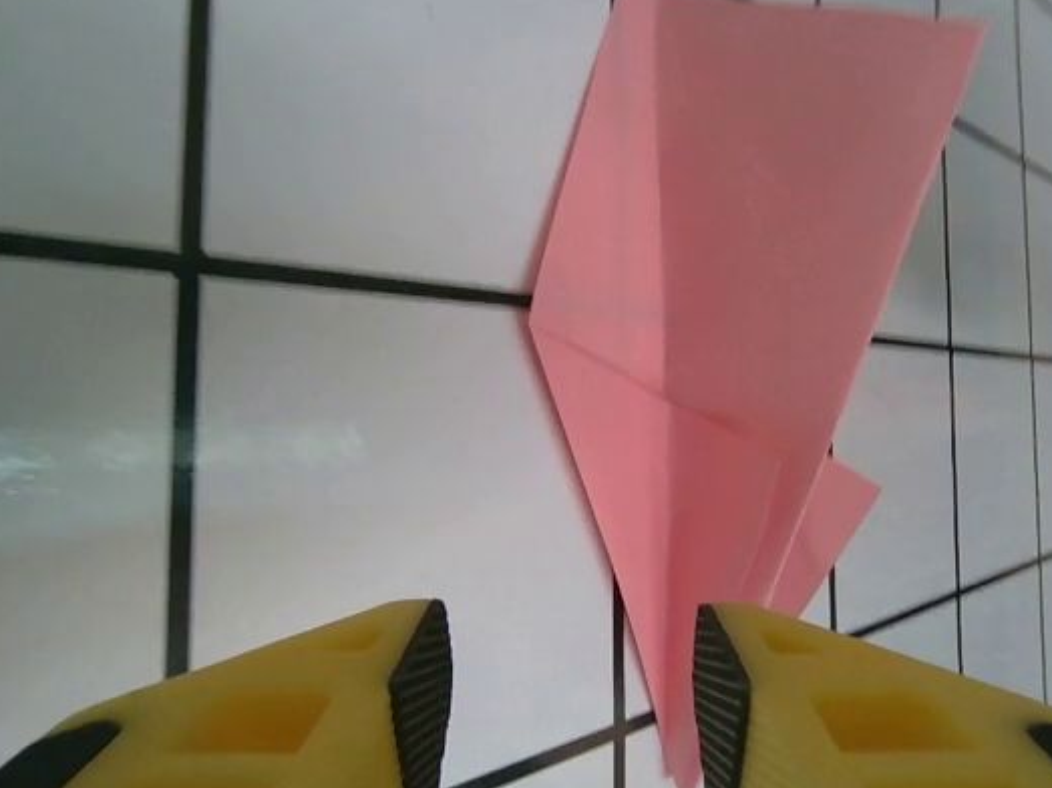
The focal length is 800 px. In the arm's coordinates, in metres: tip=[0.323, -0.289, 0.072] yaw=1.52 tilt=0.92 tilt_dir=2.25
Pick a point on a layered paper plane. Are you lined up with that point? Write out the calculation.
Layered paper plane: at (751, 163)
Where the gripper would land if it went straight down: (319, 567)
Offset right in the image: about 0.101 m
Offset up in the image: about 0.090 m
Image right, in the arm's axes = (cos(yaw), sin(yaw)) = (cos(1.52), sin(1.52)) = (0.051, 0.999)
Image up, in the arm's axes = (-sin(yaw), cos(yaw)) = (-0.999, 0.051)
Move = offset right * image right + offset up * image up = 0.101 * (0.051, 0.999) + 0.090 * (-0.999, 0.051) = (-0.085, 0.105) m
Target = tip + move = (0.323, -0.289) + (-0.085, 0.105) = (0.238, -0.184) m
Distance to move = sqrt((-0.085)^2 + 0.105^2) = 0.135 m
Lined up (within 0.02 m)? 0.135 >= 0.02, so no
